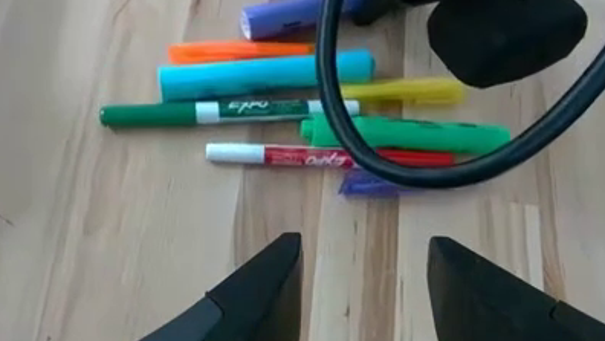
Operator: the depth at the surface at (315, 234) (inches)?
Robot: 10.2 inches
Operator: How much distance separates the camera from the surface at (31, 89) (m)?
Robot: 0.260 meters
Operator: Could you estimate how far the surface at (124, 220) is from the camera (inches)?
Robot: 9.7 inches
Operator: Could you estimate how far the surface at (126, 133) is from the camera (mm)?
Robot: 260 millimeters
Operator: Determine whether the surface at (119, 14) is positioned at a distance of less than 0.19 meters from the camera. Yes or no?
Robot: no
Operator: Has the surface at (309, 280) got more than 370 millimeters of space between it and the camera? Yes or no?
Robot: no
